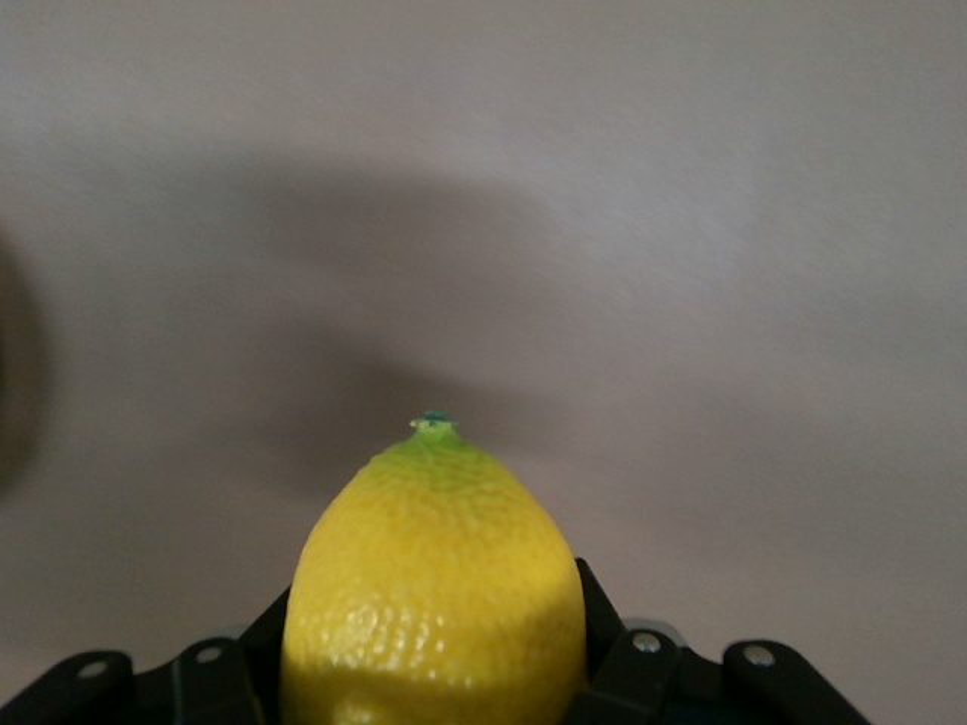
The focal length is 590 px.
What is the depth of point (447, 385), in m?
0.264
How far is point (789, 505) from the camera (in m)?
0.275
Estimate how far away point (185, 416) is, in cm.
27.1
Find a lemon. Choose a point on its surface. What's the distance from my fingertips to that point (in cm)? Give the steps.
Where the fingertips would meet: pixel (448, 577), depth ≈ 16.4 cm
Lemon: pixel (434, 612), depth ≈ 10.1 cm
Ahead = object depth - fingertip depth = 10.1 - 16.4 = -6.3 cm
Right of the fingertips ≈ 0.2 cm
Down from the fingertips ≈ -1.7 cm
Distance = √(ahead² + right² + down²) = √((-6.3)² + 0.2² + (-1.7)²) = 6.5 cm
